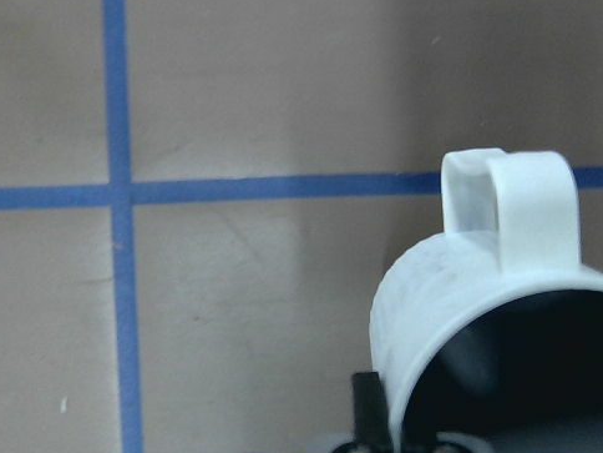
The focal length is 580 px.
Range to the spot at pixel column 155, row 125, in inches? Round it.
10

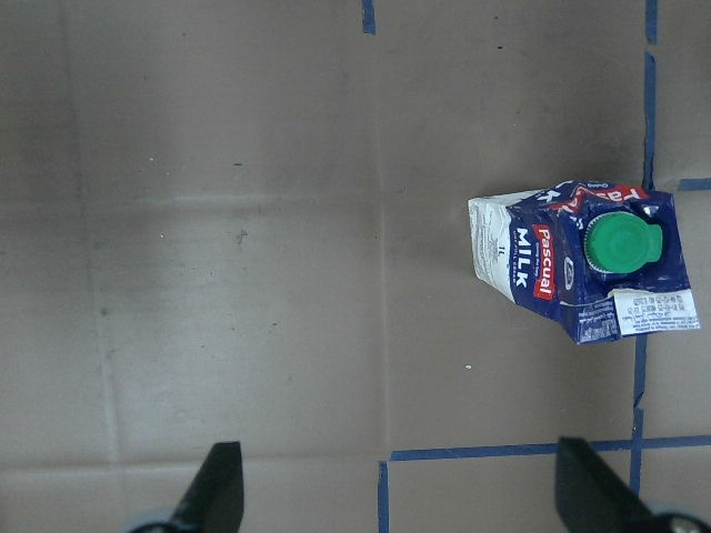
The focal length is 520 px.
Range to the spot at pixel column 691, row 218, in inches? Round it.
18

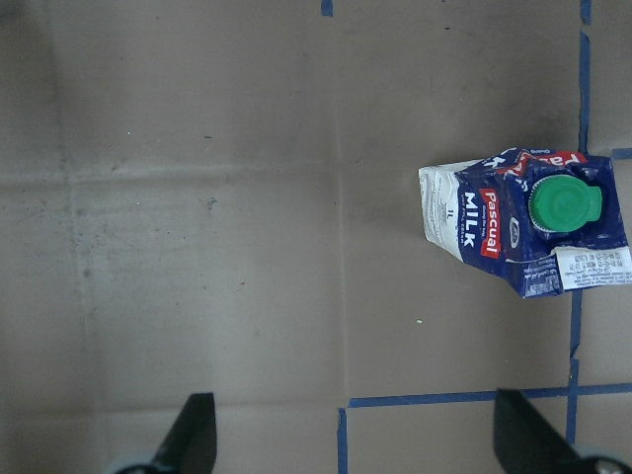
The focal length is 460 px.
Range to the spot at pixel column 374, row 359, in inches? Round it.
18

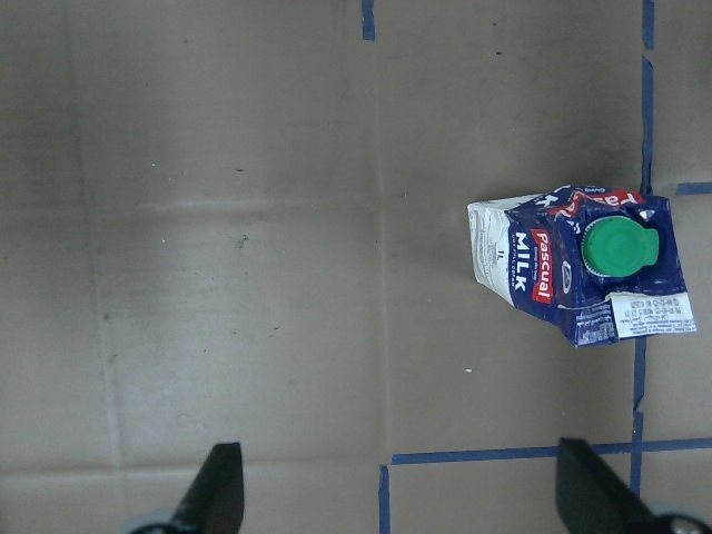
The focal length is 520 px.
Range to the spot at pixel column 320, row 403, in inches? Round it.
19

